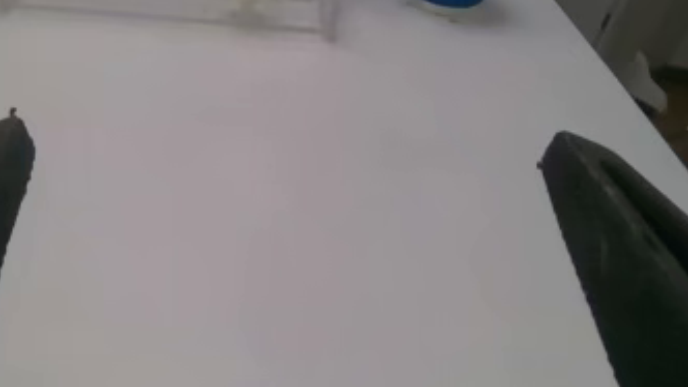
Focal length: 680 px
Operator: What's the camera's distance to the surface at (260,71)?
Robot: 16.9 in
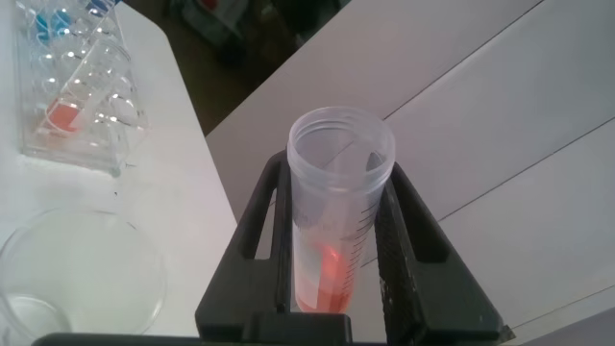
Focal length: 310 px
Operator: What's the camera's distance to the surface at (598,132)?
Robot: 33.0 in
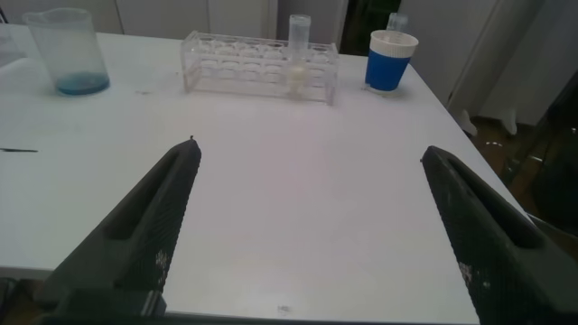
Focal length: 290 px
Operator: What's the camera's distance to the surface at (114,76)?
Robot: 19.3 in
